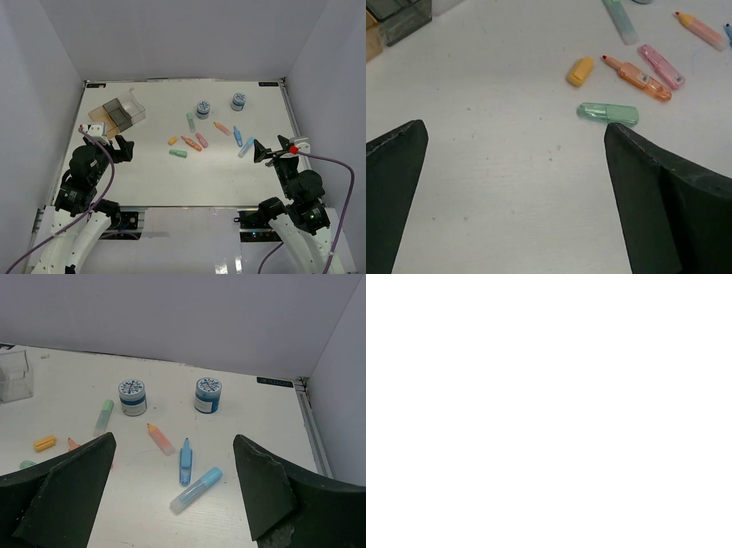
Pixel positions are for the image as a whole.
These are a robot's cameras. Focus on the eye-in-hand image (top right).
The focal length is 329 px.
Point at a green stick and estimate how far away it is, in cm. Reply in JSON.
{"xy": [607, 112], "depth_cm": 44.8}
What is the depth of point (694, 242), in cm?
7.0
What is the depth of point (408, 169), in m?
0.130
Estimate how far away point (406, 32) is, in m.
0.432
